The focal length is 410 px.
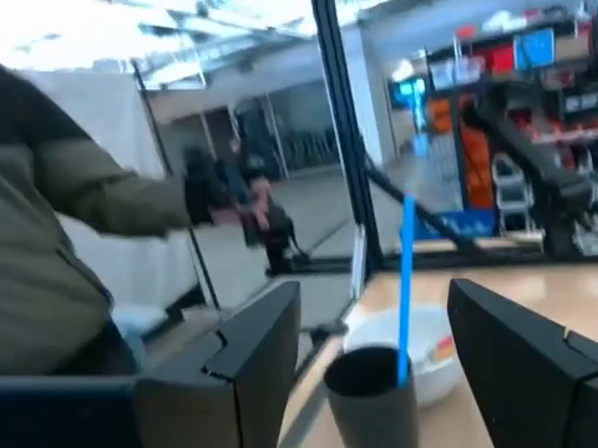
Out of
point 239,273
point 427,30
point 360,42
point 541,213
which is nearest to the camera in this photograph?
point 541,213

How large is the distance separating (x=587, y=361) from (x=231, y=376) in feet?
0.178

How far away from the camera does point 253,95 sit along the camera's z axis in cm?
536.8

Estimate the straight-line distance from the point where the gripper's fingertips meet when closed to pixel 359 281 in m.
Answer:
0.699

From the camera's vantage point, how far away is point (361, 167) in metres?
0.800

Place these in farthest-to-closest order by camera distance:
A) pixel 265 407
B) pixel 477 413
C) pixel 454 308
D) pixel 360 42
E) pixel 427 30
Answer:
pixel 360 42 > pixel 427 30 > pixel 477 413 > pixel 454 308 > pixel 265 407

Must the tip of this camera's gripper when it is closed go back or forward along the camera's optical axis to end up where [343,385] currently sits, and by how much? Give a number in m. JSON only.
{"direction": "forward", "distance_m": 0.245}

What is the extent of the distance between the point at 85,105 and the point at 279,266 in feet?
5.548

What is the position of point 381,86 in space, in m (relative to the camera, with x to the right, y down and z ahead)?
(1.052, -1.736, 5.032)

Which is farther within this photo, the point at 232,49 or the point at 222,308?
the point at 232,49

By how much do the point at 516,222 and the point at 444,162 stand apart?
790 millimetres

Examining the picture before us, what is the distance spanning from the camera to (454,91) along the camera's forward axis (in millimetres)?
2503

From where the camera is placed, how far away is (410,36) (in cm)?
477.8

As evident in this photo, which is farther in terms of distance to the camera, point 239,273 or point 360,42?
point 360,42

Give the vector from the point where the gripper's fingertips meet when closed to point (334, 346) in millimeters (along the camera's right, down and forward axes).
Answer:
(36, 172, 519)

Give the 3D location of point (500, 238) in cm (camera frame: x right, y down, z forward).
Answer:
(44.2, 3.1, 85.1)

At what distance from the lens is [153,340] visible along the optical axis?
2.630 metres

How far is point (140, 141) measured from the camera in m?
2.390

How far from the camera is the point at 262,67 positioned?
17.238ft

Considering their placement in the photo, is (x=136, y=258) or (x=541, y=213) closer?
(x=541, y=213)

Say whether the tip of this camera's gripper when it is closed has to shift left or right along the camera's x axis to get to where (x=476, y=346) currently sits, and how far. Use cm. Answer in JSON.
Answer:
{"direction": "right", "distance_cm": 1.9}

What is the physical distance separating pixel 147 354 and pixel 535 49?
2726 mm

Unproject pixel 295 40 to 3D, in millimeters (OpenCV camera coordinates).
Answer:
(-28, -2302, 5085)

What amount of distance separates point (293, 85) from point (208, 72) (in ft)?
3.599

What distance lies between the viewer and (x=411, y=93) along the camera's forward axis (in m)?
4.807

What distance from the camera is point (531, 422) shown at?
0.066 metres

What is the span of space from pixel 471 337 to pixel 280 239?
0.863 metres
